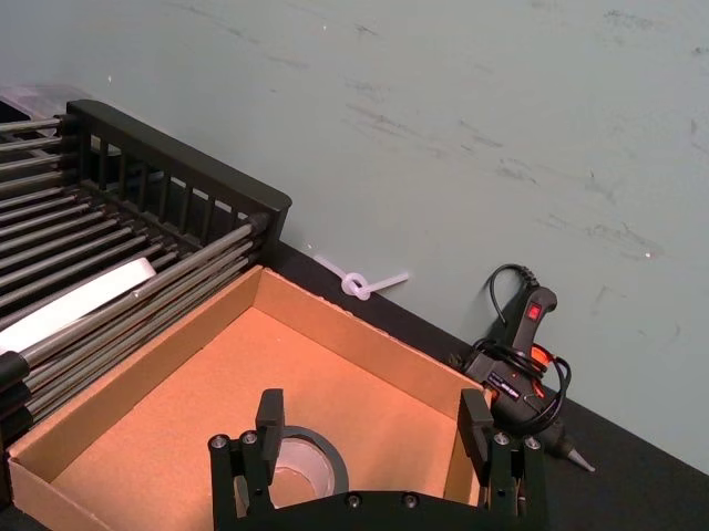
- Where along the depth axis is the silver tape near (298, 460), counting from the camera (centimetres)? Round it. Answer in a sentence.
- The z-distance from the camera to the silver tape near (298, 460) is 25 centimetres.
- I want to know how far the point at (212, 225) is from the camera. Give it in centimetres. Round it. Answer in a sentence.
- Relative to the camera, the point at (212, 225) sits at a depth of 38 centimetres.
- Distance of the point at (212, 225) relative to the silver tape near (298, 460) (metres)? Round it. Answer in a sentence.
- Measured point to point, the silver tape near (298, 460) and the point at (212, 225) are 0.21 metres apart.
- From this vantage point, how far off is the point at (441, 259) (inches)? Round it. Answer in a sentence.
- The estimated depth of the point at (441, 259) from the camera is 16 inches.
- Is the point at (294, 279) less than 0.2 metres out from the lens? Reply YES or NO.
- NO
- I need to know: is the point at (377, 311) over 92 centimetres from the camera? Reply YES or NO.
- NO
